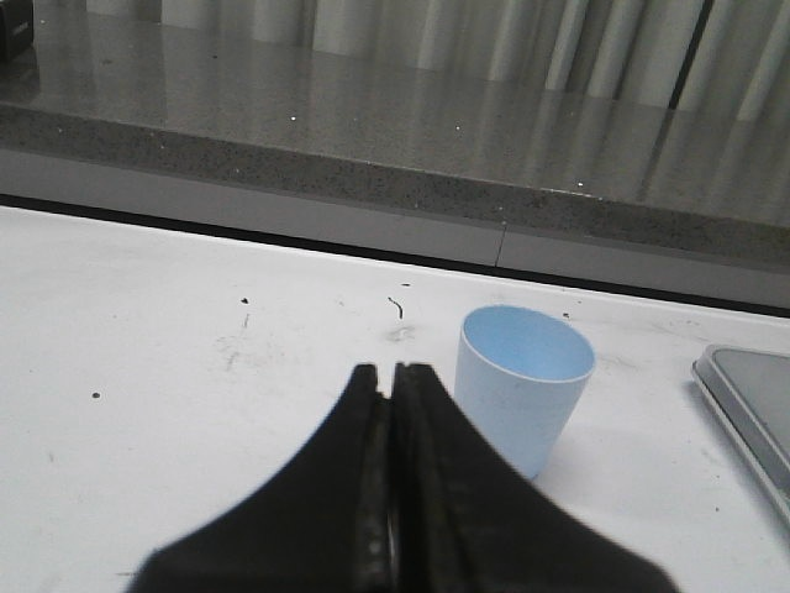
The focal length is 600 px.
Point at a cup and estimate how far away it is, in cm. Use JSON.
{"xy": [525, 363], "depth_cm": 37.8}
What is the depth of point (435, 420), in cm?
9.7
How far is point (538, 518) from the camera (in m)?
0.069
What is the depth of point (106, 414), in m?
0.353
